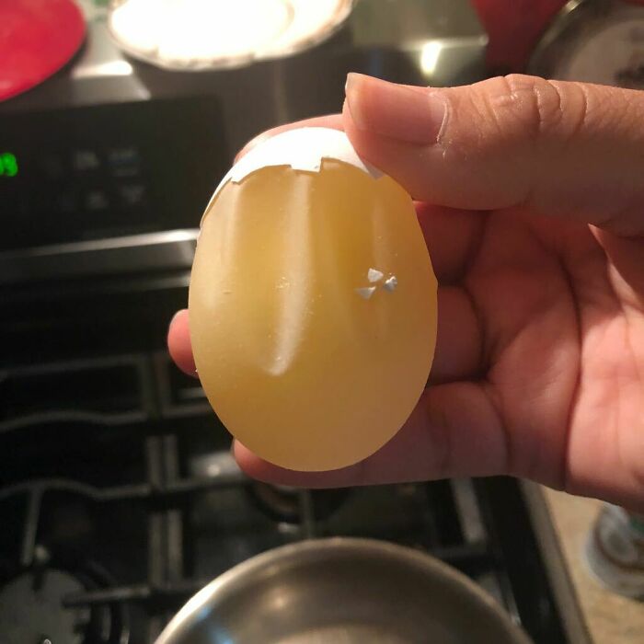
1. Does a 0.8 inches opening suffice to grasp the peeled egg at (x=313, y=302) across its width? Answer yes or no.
No.
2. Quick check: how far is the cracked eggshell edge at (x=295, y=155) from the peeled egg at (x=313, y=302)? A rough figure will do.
1 inch.
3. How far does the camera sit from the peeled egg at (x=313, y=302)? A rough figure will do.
8 inches.
